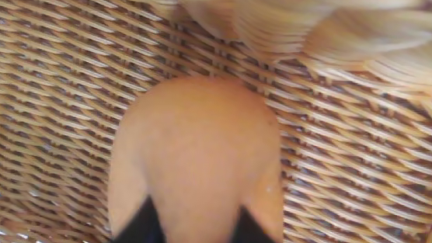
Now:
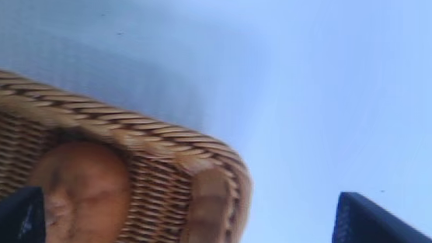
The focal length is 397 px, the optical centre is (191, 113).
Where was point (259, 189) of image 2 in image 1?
out of view
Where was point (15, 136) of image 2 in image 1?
[106, 30]
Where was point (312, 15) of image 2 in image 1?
out of view
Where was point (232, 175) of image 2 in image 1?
out of view
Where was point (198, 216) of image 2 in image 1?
out of view
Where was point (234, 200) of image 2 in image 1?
out of view
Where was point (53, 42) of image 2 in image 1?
out of view
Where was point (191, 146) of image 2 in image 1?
out of view
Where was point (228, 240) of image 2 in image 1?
out of view
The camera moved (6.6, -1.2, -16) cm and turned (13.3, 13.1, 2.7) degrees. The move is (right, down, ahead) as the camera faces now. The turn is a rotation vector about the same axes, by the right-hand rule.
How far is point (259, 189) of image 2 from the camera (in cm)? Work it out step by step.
In image 1: out of view, so can't triangulate
Depth ≈ 33.3 cm
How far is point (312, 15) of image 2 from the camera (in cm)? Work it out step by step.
In image 1: out of view, so can't triangulate
Depth ≈ 33.8 cm
